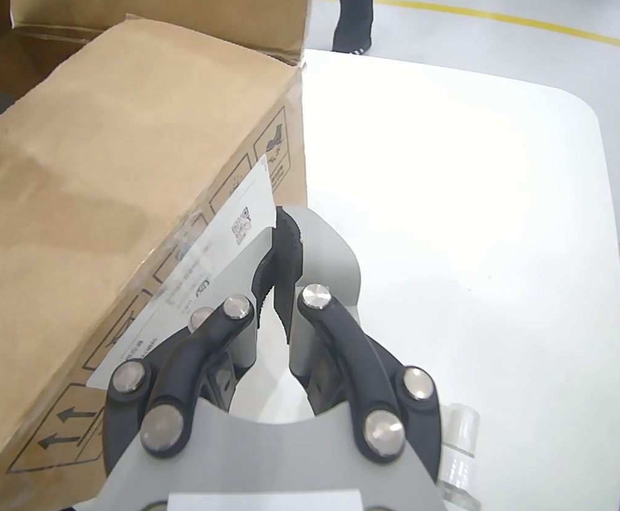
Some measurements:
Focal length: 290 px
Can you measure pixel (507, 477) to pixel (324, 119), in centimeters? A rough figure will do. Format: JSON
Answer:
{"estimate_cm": 37}
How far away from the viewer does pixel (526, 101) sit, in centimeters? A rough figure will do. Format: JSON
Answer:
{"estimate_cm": 36}
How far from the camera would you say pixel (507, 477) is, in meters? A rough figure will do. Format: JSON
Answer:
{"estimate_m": 0.20}
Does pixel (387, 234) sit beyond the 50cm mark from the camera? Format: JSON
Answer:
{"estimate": false}
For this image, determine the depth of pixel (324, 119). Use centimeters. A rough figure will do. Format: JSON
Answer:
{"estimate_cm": 36}
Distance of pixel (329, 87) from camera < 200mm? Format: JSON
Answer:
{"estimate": false}
